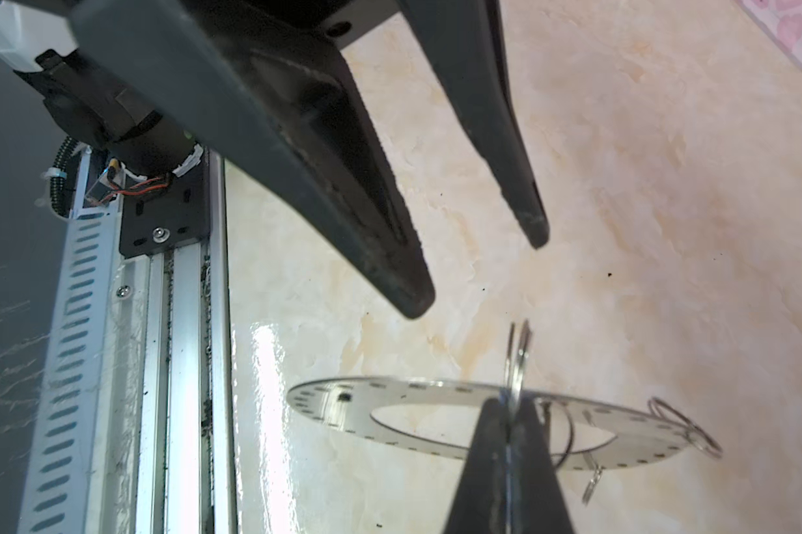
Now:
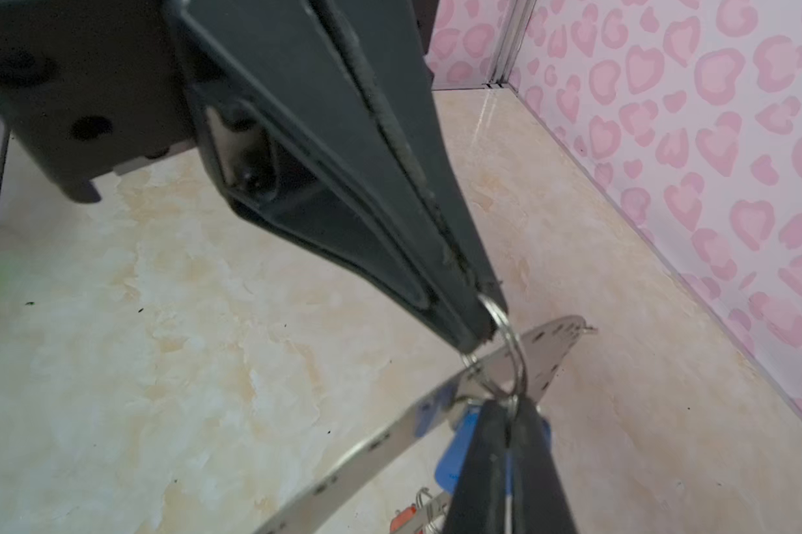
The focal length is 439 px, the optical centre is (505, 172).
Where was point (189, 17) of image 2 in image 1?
moved
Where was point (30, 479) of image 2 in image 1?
[273, 298]
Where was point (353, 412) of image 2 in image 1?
[504, 274]
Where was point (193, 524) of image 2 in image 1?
[383, 347]
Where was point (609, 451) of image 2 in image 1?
[772, 341]
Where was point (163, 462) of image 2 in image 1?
[358, 298]
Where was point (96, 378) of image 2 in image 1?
[304, 229]
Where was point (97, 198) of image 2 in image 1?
moved
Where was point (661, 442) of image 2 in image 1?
out of view
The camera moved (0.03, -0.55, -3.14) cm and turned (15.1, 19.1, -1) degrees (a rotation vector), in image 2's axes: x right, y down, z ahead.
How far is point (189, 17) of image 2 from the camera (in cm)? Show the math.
Same point in image 1: it moved, so can't triangulate
Depth by eye ~ 7.4 cm
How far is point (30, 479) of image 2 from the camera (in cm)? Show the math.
Same point in image 1: (273, 298)
Lens distortion: small, but non-square pixels can throw off triangulation
Depth by eye ~ 29.0 cm
